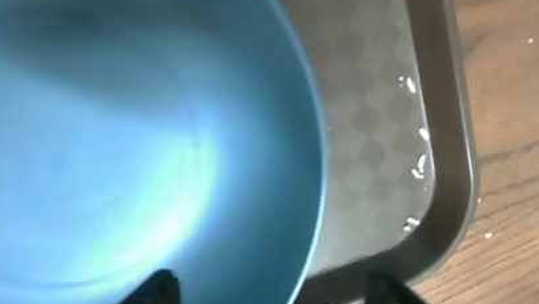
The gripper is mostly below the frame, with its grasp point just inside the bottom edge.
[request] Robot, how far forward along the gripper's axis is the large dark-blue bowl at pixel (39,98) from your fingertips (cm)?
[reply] Approximately 9.2 cm.
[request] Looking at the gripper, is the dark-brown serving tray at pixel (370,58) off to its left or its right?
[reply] Right.
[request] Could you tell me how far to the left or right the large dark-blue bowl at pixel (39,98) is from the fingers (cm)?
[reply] Left by 9.1 cm.
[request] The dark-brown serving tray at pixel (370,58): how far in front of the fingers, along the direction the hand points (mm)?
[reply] Approximately 122 mm.
